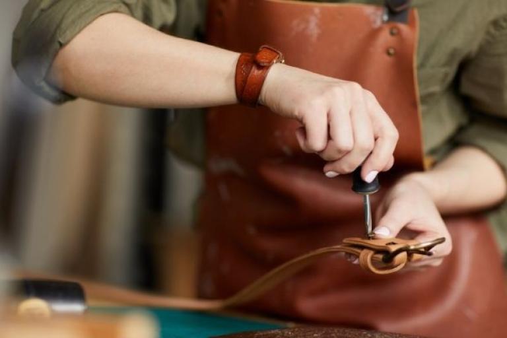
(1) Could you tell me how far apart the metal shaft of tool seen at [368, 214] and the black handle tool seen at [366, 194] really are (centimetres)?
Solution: 2.4
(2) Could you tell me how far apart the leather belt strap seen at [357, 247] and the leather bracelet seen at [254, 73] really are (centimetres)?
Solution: 20.4
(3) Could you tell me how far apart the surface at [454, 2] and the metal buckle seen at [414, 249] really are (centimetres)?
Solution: 37.4
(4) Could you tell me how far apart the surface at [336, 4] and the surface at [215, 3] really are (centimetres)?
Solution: 15.0
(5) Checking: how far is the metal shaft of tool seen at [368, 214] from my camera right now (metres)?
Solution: 1.351
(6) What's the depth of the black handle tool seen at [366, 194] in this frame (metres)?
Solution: 1.340
